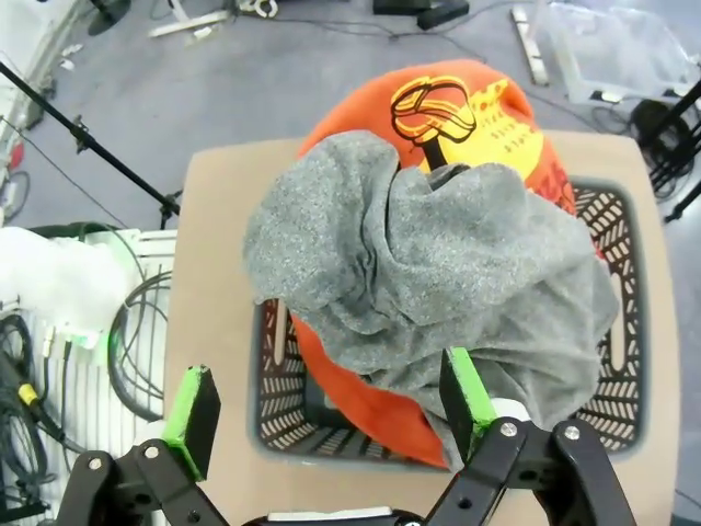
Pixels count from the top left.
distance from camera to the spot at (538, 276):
190mm
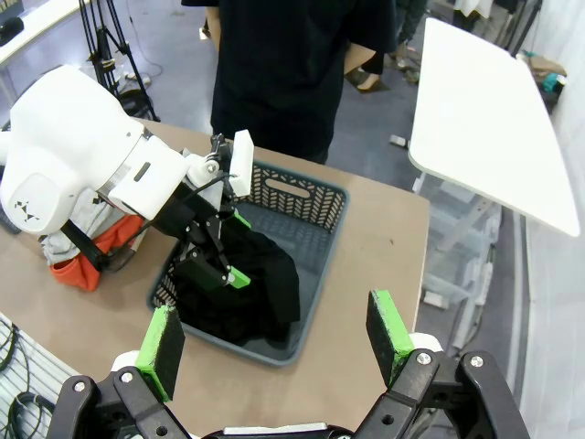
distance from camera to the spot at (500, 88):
1058mm
